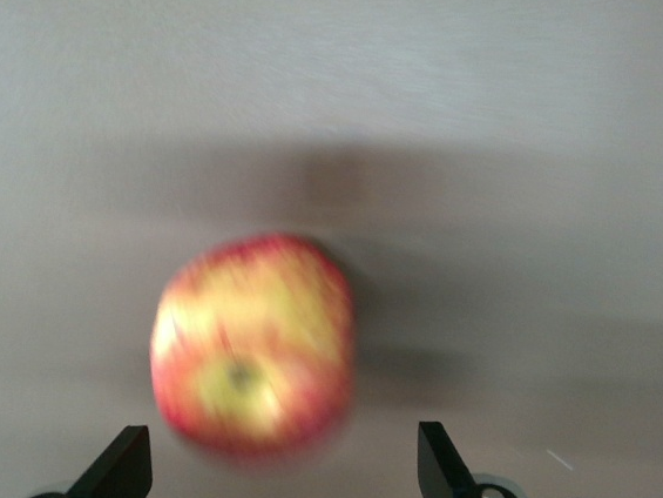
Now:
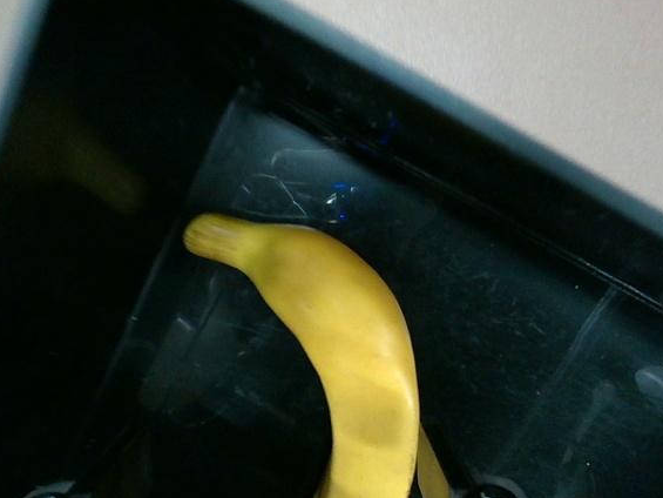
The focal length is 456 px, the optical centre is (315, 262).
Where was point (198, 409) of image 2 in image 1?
out of view
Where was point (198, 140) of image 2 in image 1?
out of view
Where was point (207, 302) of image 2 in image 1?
out of view
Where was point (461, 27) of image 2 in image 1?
out of view
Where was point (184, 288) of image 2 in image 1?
out of view
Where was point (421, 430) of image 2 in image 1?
on the gripper
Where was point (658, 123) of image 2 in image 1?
out of view
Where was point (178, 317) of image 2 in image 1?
out of view
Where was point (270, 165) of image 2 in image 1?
out of view
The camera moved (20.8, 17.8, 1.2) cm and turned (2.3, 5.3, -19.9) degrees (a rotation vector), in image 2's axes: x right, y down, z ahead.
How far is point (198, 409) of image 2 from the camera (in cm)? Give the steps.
Same point in image 1: out of view, so can't triangulate
Estimated depth ≈ 20.6 cm
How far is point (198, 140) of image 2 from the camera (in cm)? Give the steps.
Same point in image 1: out of view, so can't triangulate
Estimated depth ≈ 17.3 cm
